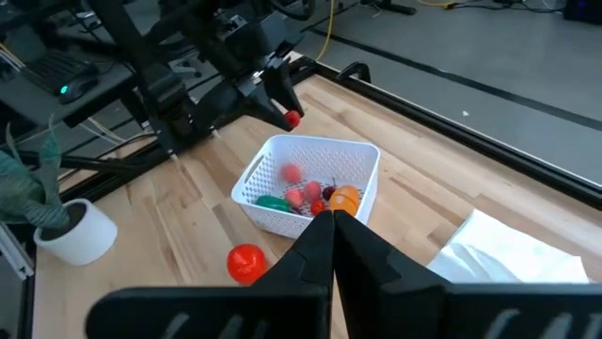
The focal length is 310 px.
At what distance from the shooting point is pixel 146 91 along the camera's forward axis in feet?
1.92

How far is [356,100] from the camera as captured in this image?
2.287 ft

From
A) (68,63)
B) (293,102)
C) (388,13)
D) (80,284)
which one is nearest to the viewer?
(293,102)

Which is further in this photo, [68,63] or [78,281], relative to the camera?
[68,63]

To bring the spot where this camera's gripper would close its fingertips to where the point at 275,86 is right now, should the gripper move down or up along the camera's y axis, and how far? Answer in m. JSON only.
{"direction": "up", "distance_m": 0.130}

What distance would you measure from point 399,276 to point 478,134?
54.4 cm

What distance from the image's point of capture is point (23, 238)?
23.16 inches

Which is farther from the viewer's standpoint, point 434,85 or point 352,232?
point 434,85

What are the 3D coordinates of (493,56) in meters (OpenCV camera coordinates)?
(1.408, -0.862, 2.290)

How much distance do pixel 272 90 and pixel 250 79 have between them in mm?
60

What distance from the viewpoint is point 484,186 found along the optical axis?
0.46 m

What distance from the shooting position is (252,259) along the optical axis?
0.42 m

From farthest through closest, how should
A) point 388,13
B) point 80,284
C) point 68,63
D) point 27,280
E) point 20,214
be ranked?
point 388,13, point 68,63, point 27,280, point 80,284, point 20,214

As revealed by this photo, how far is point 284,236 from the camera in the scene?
0.48 m

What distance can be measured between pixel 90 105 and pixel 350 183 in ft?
2.91

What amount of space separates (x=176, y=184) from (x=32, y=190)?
23.1 cm

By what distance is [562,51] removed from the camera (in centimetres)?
214.2

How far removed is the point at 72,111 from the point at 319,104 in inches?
29.79

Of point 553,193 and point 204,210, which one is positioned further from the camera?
point 204,210

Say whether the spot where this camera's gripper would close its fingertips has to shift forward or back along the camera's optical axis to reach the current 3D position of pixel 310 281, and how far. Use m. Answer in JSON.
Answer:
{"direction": "back", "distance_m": 0.050}

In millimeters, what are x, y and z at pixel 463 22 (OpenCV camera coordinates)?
(1436, -1361, 2788)

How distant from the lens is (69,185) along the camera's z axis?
70.8 cm

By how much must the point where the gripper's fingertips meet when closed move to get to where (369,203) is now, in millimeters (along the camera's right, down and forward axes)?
(78, 30, 329)

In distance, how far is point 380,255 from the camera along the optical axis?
7.0cm

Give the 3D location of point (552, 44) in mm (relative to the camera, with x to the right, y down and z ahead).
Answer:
(1803, -920, 2222)

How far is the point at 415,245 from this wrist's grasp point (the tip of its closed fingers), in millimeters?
352

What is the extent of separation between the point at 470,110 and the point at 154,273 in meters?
2.00
